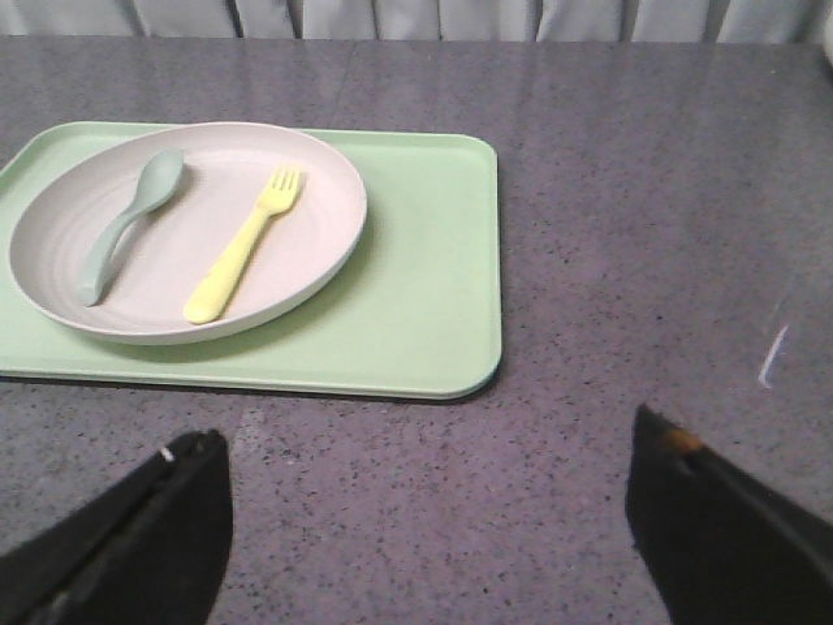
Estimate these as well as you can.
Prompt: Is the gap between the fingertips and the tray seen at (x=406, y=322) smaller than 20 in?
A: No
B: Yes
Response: B

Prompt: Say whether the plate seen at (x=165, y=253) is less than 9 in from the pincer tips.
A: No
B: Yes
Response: A

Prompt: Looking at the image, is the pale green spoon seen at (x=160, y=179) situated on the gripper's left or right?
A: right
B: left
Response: B

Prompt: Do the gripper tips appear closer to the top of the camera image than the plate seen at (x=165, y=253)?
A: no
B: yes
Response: A

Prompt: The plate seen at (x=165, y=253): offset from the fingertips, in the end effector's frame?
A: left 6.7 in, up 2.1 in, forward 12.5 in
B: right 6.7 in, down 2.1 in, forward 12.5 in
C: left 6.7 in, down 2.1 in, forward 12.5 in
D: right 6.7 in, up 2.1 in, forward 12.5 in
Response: C

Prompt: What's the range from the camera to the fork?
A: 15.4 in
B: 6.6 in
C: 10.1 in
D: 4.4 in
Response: A

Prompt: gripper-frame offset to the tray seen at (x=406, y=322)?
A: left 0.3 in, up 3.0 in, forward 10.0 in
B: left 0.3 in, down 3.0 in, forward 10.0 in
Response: B

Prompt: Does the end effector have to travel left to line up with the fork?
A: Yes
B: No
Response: A

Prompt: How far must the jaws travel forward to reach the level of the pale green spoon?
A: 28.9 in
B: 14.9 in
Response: B

